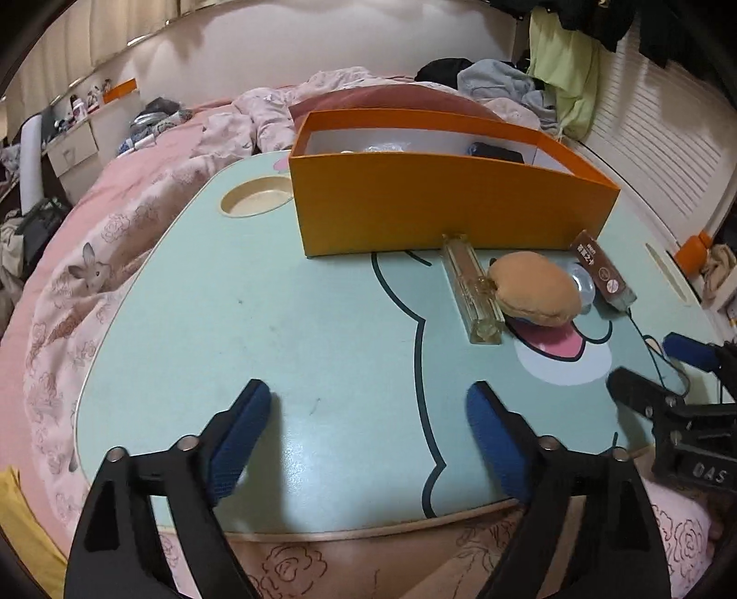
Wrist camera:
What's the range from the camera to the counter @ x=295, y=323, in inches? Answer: 5.7 inches
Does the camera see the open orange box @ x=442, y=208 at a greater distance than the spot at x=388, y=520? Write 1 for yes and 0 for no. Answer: 1
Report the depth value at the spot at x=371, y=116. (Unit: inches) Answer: 8.1 inches
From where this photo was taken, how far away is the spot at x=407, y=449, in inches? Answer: 4.1 inches
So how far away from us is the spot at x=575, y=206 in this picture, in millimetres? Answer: 146 millimetres
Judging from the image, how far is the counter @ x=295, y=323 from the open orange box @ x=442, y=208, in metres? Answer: 0.105 metres
